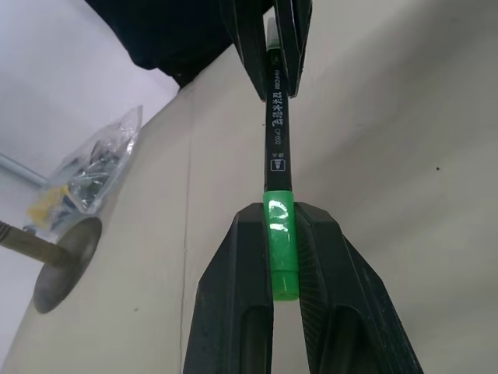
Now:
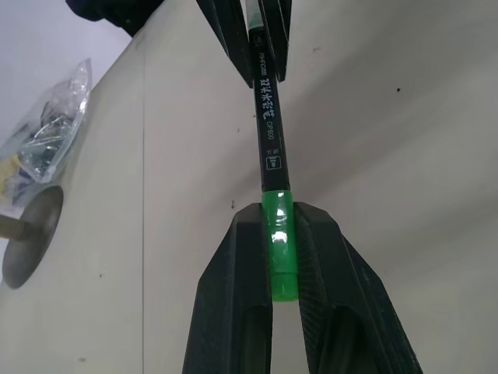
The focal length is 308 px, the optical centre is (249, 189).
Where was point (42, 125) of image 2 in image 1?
[91, 162]
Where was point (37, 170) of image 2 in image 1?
[84, 201]
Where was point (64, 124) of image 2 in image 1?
[110, 162]
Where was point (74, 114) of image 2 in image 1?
[120, 154]
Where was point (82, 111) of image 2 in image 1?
[129, 151]
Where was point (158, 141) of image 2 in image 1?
[201, 187]
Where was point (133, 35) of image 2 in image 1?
[183, 86]
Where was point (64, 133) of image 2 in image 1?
[110, 170]
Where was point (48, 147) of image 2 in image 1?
[95, 182]
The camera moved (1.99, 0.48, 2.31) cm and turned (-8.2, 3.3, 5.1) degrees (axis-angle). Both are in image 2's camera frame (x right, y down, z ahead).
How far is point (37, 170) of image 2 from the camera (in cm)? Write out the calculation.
Match in image 1: (84, 201)
Lens distortion: small
With the camera's turn undone = (84, 201) rotated by (8.2, -3.3, -5.1) degrees = (60, 173)
Disparity in x = 60 - 37 = 23 px
Pixels from centre = 60 - 249 = -189 px
Depth = (focal length × move right - pixels from centre × move ahead) / disparity = (308 × 1.99 - (-189) × 2.31) / 23 = (612.92 - (-436.59)) / 23 = 1049.51 / 23 = 45.6 cm
